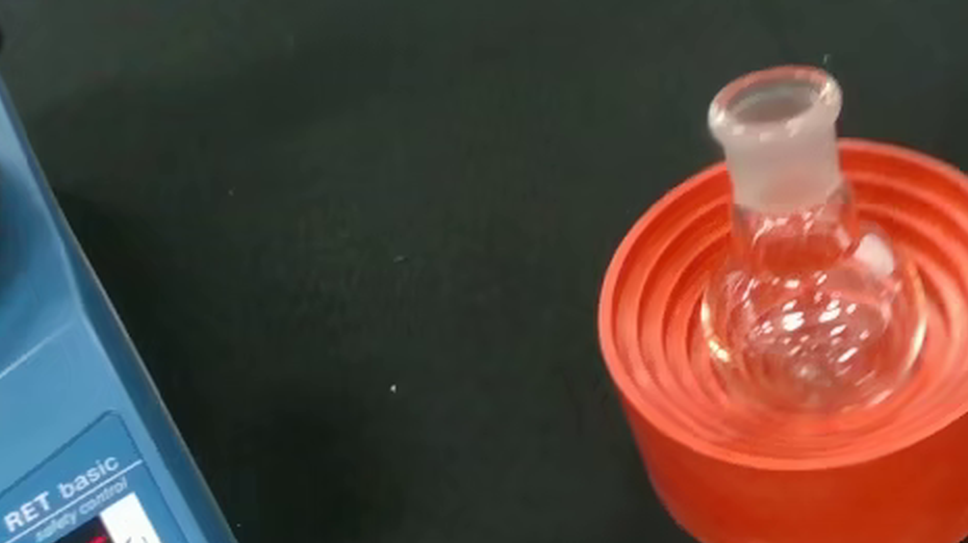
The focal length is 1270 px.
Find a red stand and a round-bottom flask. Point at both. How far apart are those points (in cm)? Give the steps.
Red stand: pixel (821, 427), depth ≈ 28.1 cm
Round-bottom flask: pixel (808, 288), depth ≈ 27.7 cm
Difference in the image plane ≈ 3.1 cm
Depth difference = 28.1 - 27.7 = 0.4 cm
Total distance = √(difference in the image plane² + depth difference²) = √(3.1² + 0.4²) = 3.1 cm
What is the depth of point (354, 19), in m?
0.46
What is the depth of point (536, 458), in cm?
33.1
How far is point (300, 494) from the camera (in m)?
0.34
